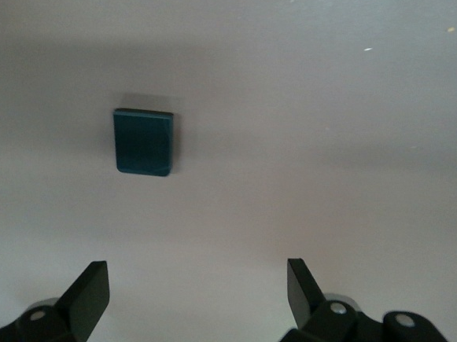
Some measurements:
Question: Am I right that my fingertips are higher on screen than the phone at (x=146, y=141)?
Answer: no

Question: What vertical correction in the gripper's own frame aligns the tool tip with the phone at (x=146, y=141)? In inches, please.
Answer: up: 2.0 inches

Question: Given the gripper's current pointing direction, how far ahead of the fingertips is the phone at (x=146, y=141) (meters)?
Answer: about 0.216 meters

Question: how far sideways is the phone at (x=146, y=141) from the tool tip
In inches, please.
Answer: left: 2.9 inches

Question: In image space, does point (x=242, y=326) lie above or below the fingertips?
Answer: below

